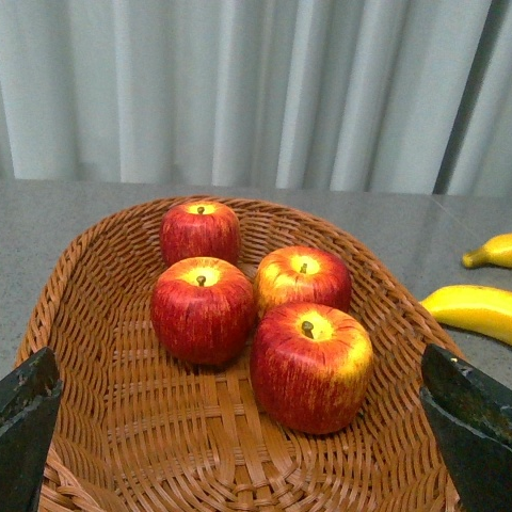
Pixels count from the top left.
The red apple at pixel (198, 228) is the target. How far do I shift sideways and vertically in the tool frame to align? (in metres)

Move the gripper 0.004m to the left and 0.077m down.

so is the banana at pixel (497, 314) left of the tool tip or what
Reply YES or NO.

NO

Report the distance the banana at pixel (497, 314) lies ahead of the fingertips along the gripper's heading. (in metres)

Approximately 0.192m.

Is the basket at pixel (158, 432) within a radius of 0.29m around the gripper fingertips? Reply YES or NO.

YES

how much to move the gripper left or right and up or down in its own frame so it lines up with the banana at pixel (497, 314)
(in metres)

To line the gripper up with the banana at pixel (497, 314) in its own frame, it should move 0.234m to the right and 0.134m down.

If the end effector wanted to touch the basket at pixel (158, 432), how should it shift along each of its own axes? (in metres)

In the gripper's frame, the offset from the fingertips to the basket at pixel (158, 432) is 0.029m to the left, 0.137m down and 0.085m forward.

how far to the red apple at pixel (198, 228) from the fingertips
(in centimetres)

24.2cm, roughly.

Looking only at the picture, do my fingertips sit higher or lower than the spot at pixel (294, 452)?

The fingertips are higher in the picture.

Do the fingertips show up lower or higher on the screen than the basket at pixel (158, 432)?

In the shot, the fingertips appear higher than the basket at pixel (158, 432).

